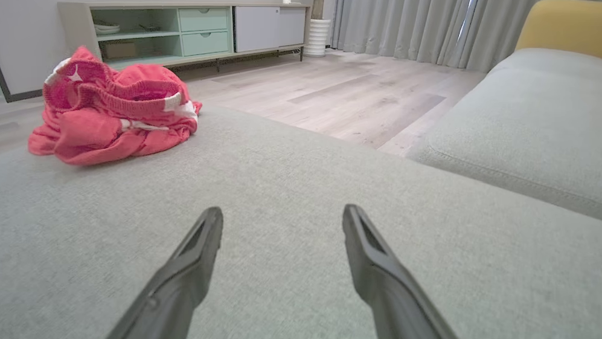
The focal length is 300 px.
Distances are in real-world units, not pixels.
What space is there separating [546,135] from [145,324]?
2.274 feet

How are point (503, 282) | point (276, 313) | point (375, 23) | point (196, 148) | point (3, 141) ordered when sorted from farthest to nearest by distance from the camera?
1. point (375, 23)
2. point (3, 141)
3. point (196, 148)
4. point (503, 282)
5. point (276, 313)

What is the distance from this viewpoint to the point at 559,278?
21.9 cm

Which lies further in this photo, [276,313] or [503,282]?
[503,282]

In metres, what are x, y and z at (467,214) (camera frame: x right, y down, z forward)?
(0.154, 0.043, 0.286)

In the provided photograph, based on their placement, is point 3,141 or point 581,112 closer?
point 581,112

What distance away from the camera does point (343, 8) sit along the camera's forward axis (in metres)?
3.693

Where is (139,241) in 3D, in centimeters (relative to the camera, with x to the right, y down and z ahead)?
(-13.0, 5.8, 22.7)

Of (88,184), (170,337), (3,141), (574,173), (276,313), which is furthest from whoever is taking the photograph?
(3,141)

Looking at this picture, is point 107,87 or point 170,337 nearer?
point 170,337

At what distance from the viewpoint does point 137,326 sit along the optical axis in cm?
5.9

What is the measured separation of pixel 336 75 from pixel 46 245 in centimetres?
258.4

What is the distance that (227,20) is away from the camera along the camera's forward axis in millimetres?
2183

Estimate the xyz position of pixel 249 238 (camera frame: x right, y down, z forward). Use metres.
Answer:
(-0.041, 0.055, 0.234)

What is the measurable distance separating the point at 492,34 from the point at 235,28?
2.409 m

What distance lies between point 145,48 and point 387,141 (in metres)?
1.751

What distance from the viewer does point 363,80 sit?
2.453m

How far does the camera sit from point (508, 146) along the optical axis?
52.9cm

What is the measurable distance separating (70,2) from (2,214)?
2.066m

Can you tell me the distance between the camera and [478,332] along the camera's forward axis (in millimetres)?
176

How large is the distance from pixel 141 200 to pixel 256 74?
2335mm

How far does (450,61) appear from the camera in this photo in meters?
3.261

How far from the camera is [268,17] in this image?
2.481 m
